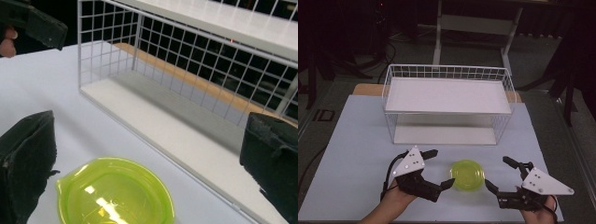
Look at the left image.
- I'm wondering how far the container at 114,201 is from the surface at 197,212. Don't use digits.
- Twelve centimetres.
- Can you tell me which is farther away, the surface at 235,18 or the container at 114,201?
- The surface at 235,18.
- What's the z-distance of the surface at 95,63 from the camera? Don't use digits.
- Fifty-nine centimetres.
